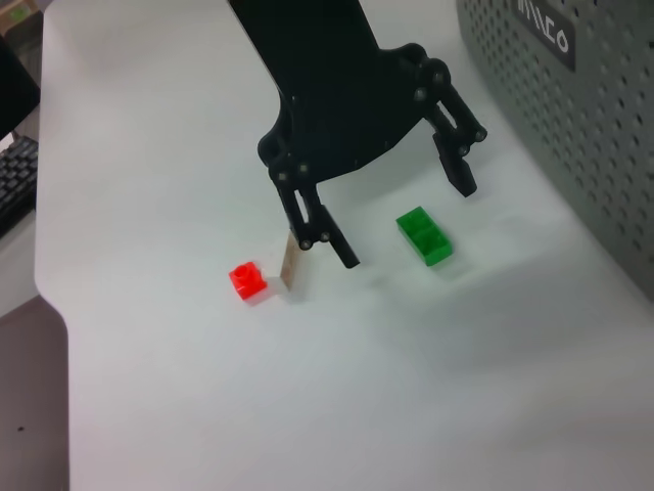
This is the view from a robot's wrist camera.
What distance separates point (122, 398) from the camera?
0.328 metres.
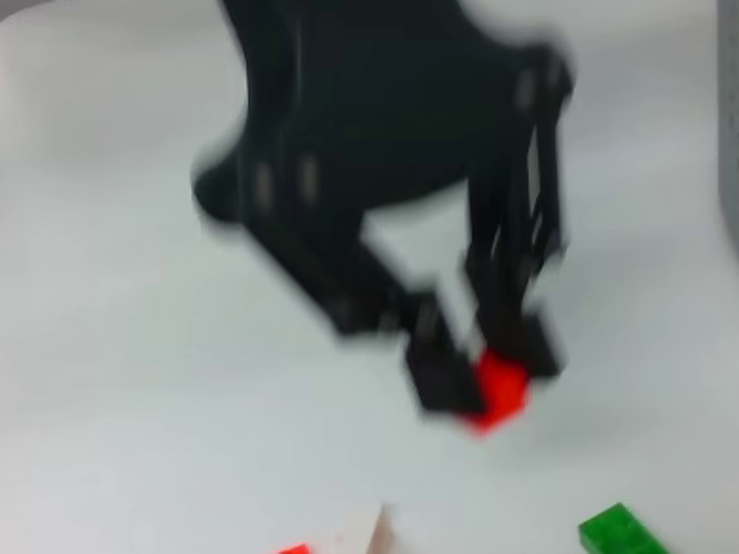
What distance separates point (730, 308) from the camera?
0.405 metres.
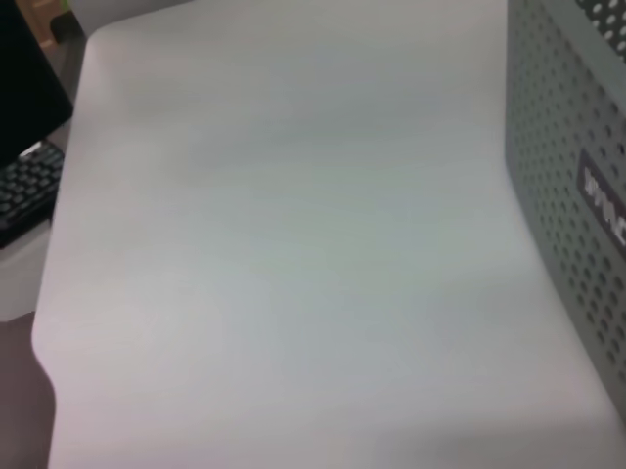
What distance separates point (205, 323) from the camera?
0.353 metres.
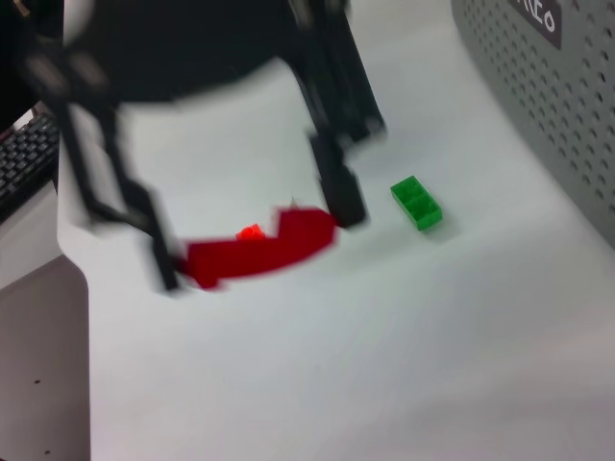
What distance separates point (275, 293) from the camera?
0.332 metres.
